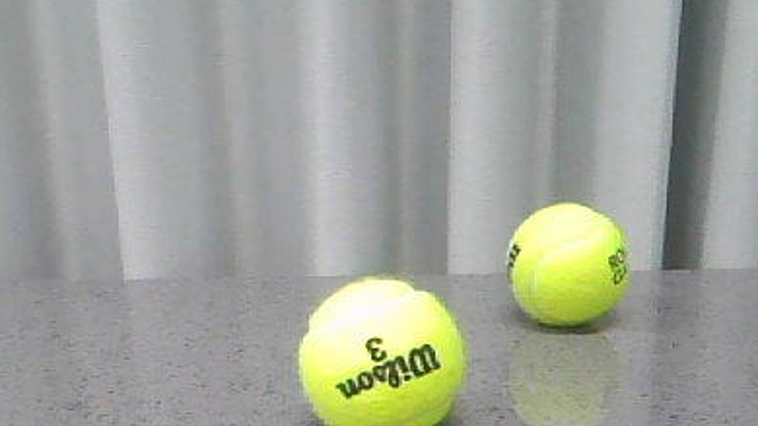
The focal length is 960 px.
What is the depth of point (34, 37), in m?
0.626
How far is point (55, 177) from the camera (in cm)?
65.9
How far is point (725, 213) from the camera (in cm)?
64.6
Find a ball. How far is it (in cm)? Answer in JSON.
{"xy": [381, 356], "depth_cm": 35.8}
